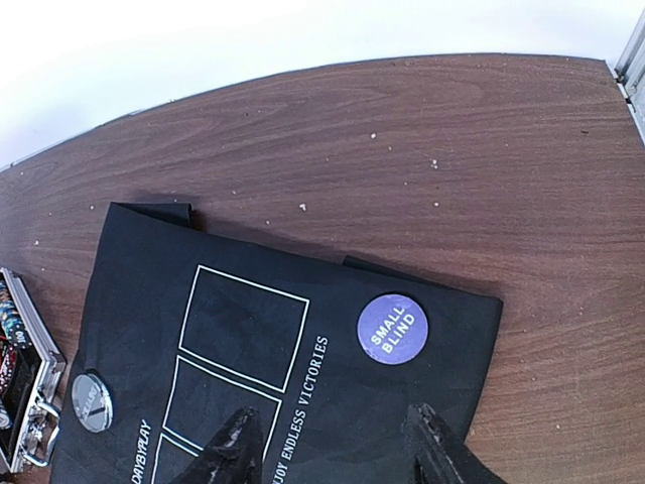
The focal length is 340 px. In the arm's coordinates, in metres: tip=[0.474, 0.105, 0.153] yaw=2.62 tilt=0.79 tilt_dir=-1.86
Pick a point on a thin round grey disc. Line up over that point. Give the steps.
Thin round grey disc: at (91, 395)
Going straight down, the gripper lands at: (377, 387)
Gap right in the picture ≈ -0.272 m
Gap up in the picture ≈ -0.032 m
Picture right, in the arm's axes = (cos(yaw), sin(yaw)) = (cos(2.62), sin(2.62)) = (-0.867, 0.498)
Picture up, in the arm's axes = (-sin(yaw), cos(yaw)) = (-0.498, -0.867)
Move = gap right × picture right + gap up × picture up = -0.272 × (-0.867, 0.498) + (-0.032) × (-0.498, -0.867) = (0.252, -0.108) m
Goal = tip + move = (0.474, 0.105) + (0.252, -0.108) = (0.726, -0.003) m
Distance to move = √(0.252² + (-0.108)²) = 0.274 m
Lined up before the move (within 0.02 m)? 0.274 ≥ 0.02, so no
